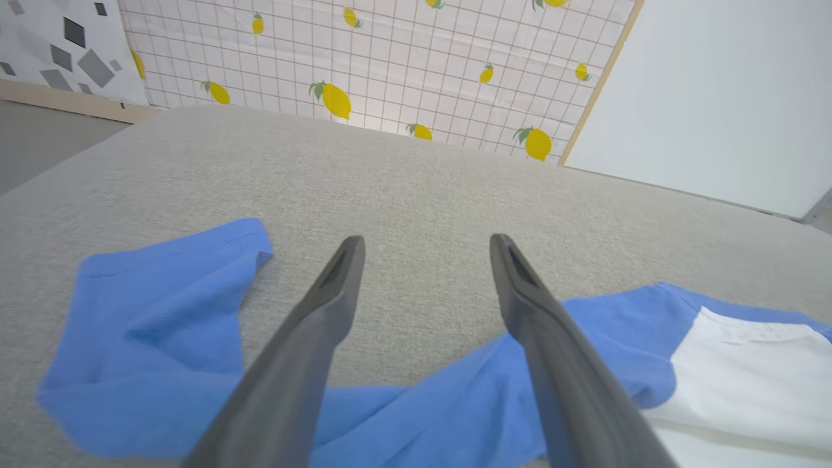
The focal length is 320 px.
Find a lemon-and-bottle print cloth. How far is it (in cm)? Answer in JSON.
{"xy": [469, 73], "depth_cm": 81.1}
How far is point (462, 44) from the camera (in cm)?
77.2
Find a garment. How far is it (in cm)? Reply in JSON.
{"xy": [145, 371], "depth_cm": 13.6}
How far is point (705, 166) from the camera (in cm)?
109.0
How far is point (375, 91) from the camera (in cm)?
85.4
